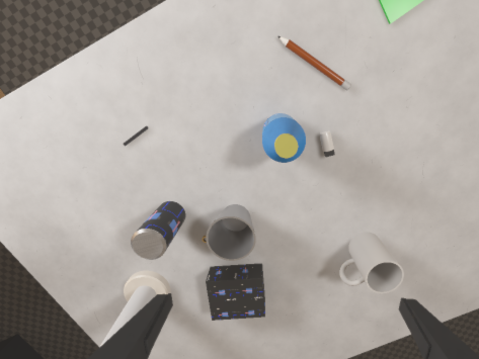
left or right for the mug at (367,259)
The mug at (367,259) is positioned to the gripper's right.
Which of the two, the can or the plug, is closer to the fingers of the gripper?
From the fingertips, the nearer of the can and the plug is the can.
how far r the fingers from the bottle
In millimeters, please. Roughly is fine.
The distance from the fingertips to the bottle is 284 mm.
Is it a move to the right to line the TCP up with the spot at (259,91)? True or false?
false
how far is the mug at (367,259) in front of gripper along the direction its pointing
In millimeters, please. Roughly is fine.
The axial distance from the jaws to the mug at (367,259) is 353 mm.
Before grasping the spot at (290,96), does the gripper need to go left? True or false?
false
